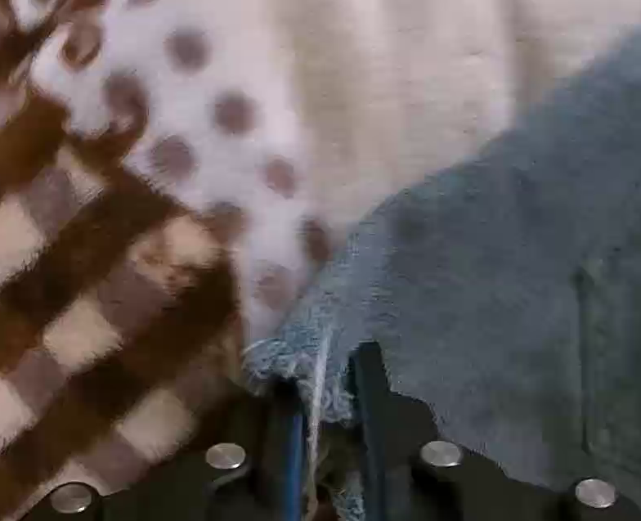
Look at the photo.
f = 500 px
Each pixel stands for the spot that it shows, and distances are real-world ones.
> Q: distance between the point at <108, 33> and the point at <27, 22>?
Best guess: 4.2 cm.
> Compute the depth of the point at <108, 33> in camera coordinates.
About 18.7 cm from the camera.
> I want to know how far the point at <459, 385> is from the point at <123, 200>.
Around 14.6 cm.
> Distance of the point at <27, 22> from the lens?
17.9 cm.
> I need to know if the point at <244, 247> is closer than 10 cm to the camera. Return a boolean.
False
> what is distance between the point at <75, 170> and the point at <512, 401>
Straight line: 19.4 cm.
